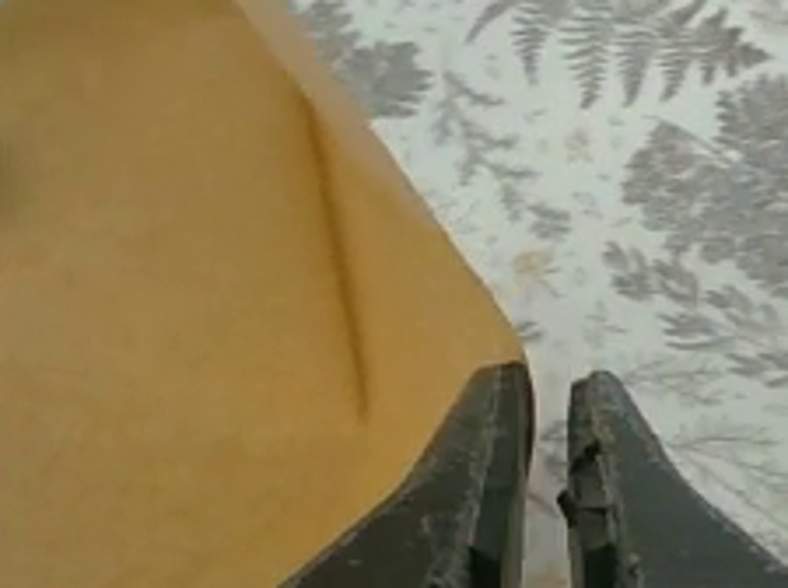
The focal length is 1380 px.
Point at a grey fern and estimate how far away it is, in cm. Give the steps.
Location: (625, 19)
Edges: (477, 18), (739, 30)
Apparent size = sqrt((739 - 477)^2 + (30 - 18)^2) = 262 px
True size: about 12.8 cm
Depth = focal length * true size / apparent size = 1380 * 12.8 / 262 = 67.4 cm
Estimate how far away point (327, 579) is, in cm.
9.1
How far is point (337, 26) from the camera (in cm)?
68.2
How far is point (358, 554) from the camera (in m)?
0.10
